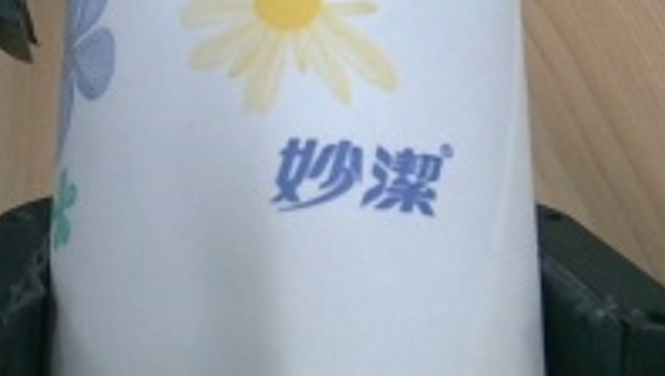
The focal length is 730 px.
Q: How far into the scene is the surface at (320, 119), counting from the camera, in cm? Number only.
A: 6.7
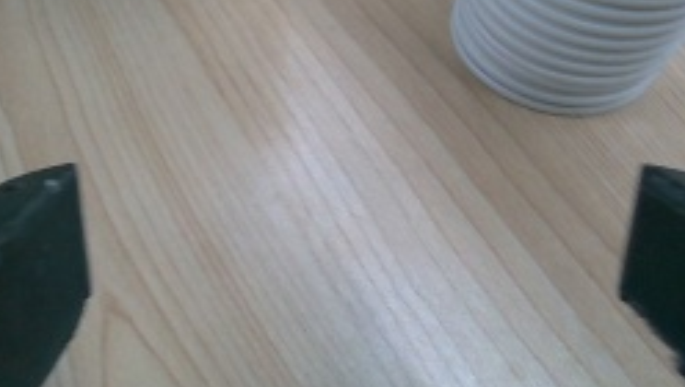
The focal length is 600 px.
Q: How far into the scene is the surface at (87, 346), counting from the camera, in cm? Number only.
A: 15.4
